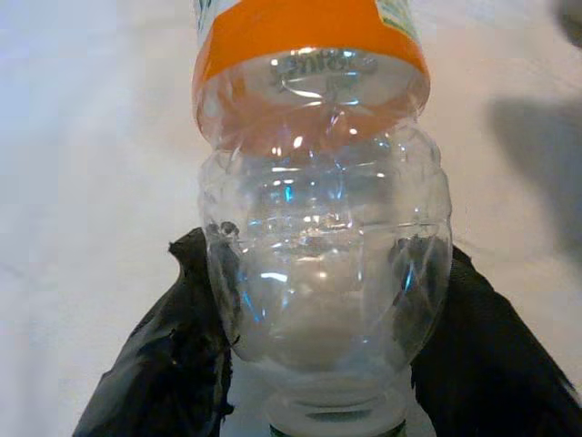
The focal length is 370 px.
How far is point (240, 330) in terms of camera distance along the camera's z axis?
72mm

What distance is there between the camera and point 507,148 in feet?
0.467

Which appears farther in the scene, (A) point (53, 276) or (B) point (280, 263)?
(A) point (53, 276)

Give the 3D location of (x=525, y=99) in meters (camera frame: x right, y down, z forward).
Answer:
(0.098, -0.048, 0.151)

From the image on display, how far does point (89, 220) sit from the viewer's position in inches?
5.39

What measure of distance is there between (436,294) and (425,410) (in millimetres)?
25

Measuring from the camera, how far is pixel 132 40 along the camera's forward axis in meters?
0.176

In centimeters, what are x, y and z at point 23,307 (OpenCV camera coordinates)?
(-9.1, 3.2, 12.5)

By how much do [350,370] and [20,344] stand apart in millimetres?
113

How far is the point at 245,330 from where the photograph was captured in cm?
7.1

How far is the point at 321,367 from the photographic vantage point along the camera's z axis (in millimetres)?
67

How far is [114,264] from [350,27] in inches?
4.31

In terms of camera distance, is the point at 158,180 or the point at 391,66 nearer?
the point at 391,66

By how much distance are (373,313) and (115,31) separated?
0.615 ft

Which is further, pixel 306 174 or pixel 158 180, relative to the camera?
pixel 158 180

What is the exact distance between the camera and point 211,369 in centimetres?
6.7

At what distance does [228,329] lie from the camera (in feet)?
0.241

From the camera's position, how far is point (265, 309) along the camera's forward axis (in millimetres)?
70

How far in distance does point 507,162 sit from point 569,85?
48 millimetres

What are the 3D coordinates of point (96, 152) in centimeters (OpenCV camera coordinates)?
(-8.0, -2.5, 15.0)
